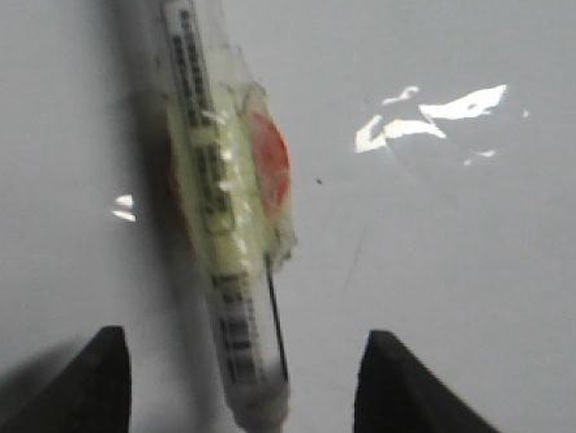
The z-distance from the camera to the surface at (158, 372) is 14.5 centimeters.
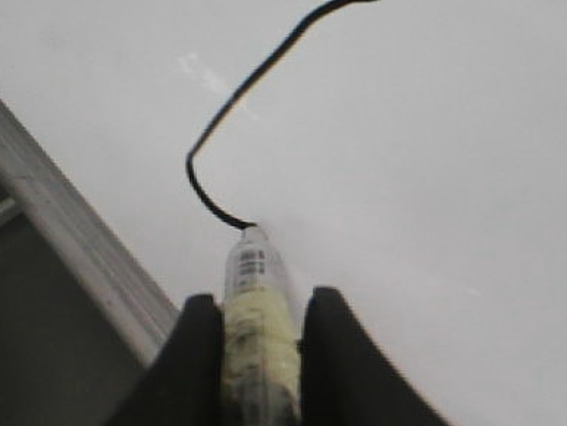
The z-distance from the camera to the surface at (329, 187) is 20.0 centimeters.
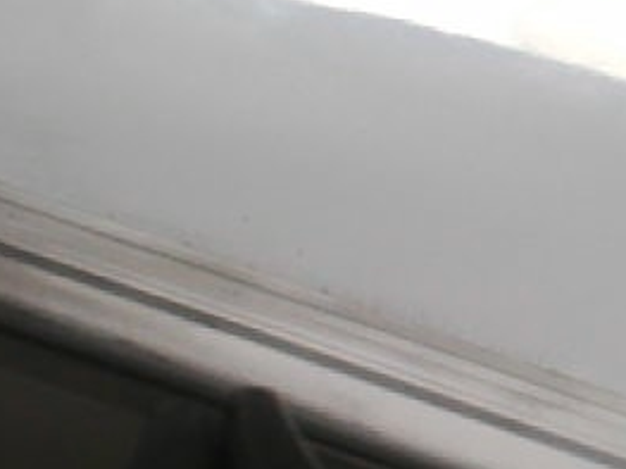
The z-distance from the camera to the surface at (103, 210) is 18.8 centimeters.
